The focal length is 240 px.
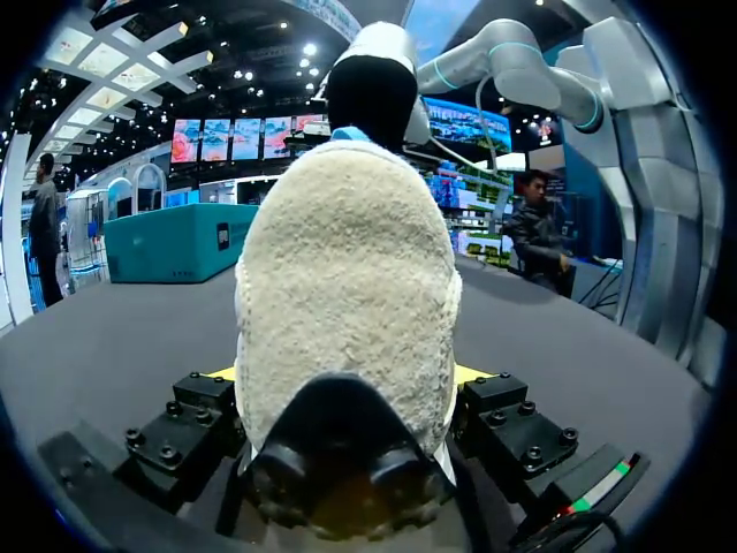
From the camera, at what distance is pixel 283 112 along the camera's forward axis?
3.989 meters

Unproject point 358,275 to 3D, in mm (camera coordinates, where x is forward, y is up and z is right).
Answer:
(60, 0, -1)

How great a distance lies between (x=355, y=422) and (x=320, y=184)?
59mm

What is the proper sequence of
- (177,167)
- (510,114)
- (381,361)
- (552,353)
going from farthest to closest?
(177,167)
(510,114)
(552,353)
(381,361)

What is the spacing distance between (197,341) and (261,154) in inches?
198.58

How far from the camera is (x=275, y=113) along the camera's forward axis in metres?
3.967

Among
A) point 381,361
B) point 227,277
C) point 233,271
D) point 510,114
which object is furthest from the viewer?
point 510,114

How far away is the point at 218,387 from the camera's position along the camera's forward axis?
6.6 cm

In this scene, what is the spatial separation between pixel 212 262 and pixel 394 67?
428 millimetres

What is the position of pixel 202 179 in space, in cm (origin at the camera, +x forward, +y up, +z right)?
(398.6, 201.8, -331.4)

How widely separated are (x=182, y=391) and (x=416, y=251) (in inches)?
3.50

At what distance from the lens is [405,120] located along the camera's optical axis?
166mm

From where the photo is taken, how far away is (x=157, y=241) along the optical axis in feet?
1.078

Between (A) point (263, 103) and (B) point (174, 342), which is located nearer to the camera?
(B) point (174, 342)

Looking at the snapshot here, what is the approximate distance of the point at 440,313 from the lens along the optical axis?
2.41 inches

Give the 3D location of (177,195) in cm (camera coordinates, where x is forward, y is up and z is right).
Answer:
(390.1, 172.7, -391.6)

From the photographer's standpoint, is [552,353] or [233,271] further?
[233,271]

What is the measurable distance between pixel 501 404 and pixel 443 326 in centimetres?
3.7

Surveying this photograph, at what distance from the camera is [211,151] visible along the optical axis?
3.857 metres

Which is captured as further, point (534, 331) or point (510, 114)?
point (510, 114)

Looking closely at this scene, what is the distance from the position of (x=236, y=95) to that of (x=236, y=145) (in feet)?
3.900

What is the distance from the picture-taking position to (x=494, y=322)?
0.773 ft

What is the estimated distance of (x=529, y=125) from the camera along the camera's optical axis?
3.090m
